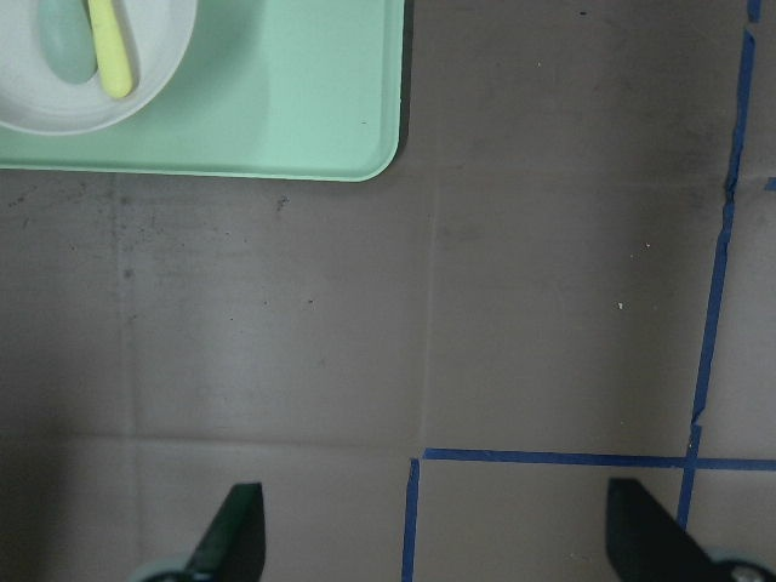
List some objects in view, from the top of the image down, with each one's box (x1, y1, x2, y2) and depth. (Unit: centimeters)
mint green tray: [0, 0, 404, 181], 43.0 cm
pale green oval object: [38, 0, 97, 84], 42.2 cm
yellow plastic handle: [89, 0, 133, 99], 41.2 cm
white bowl: [0, 0, 198, 136], 42.1 cm
blue tape: [677, 424, 702, 529], 49.1 cm
blue tape: [401, 458, 420, 582], 48.9 cm
blue tape: [696, 458, 776, 472], 48.4 cm

